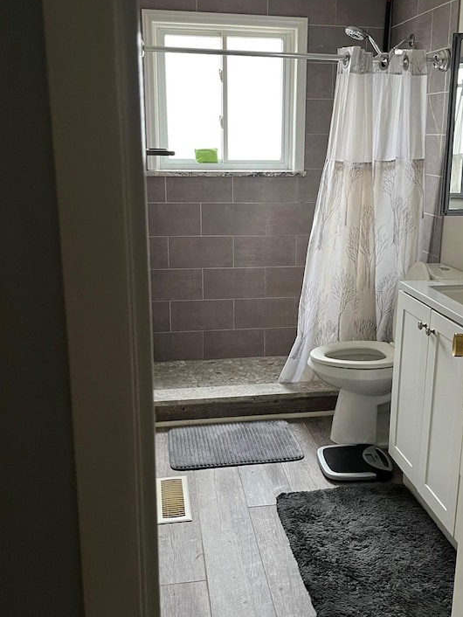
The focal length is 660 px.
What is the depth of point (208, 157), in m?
4.039
